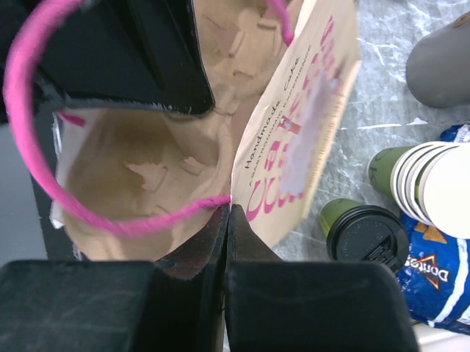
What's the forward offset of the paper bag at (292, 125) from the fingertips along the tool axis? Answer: To be level with the paper bag at (292, 125), the gripper must still advance 2 in.
